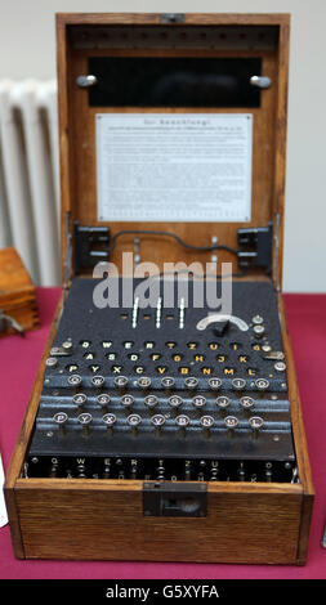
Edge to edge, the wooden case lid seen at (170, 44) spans 29 cm.
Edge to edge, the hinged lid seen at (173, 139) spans 27 cm.
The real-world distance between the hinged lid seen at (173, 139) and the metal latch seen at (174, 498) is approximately 48 cm.
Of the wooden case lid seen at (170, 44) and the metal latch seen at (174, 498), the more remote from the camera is the wooden case lid.
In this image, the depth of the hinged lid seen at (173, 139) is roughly 129 cm.
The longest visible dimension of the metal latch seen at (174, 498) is 6 cm.
